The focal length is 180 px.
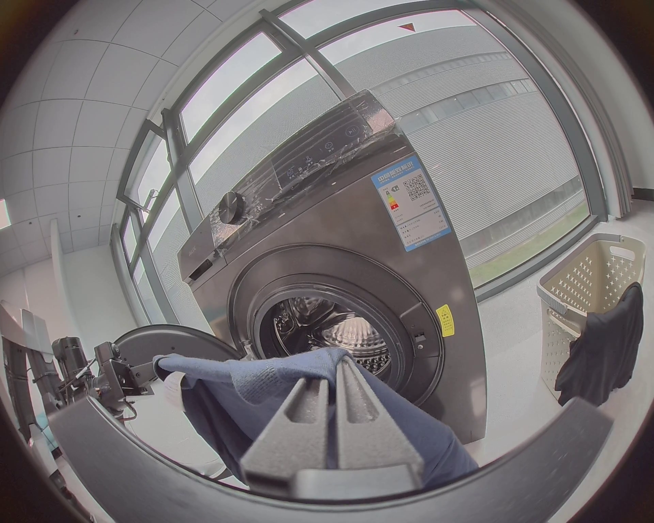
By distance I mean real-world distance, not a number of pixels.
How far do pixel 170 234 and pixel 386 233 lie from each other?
235.3 cm

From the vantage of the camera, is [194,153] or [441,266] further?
[194,153]

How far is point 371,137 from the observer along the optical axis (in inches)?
7.69

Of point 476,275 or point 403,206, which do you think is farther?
point 476,275

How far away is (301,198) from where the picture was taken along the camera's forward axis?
250 millimetres

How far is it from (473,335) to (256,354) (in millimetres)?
460

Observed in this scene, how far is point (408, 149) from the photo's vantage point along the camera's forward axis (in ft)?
0.638

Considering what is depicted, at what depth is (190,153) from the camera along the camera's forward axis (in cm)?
127.0

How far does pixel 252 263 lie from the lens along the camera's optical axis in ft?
1.036

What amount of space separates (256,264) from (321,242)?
0.458 feet

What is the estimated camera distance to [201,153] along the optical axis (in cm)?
127.8

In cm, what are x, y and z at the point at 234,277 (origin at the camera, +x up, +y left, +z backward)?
(-3.4, 19.5, -33.9)

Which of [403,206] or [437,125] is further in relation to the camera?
[437,125]

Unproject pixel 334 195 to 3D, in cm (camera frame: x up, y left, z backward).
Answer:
(9.0, -0.9, -23.7)

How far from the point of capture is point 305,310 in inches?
26.69

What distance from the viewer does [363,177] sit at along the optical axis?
219mm

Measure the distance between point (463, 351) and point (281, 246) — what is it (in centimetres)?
35.0

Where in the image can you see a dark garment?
(603, 354)
